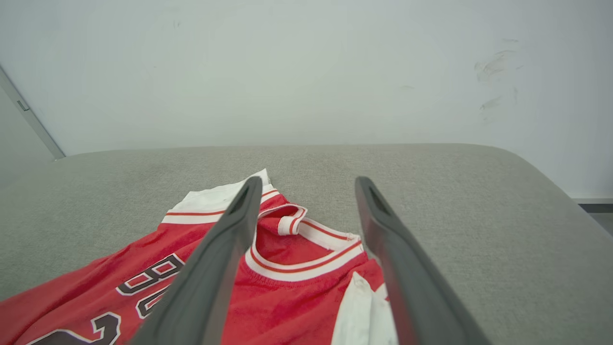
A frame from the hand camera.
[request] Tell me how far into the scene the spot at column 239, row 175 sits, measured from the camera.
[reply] 403 mm.
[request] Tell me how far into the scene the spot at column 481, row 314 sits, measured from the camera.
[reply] 201 mm.
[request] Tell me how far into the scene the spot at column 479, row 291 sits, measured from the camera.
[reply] 216 mm.
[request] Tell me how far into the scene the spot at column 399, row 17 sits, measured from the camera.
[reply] 487 mm.
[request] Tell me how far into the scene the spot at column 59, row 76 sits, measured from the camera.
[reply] 664 mm.
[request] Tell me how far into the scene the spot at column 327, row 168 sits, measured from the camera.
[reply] 401 mm.
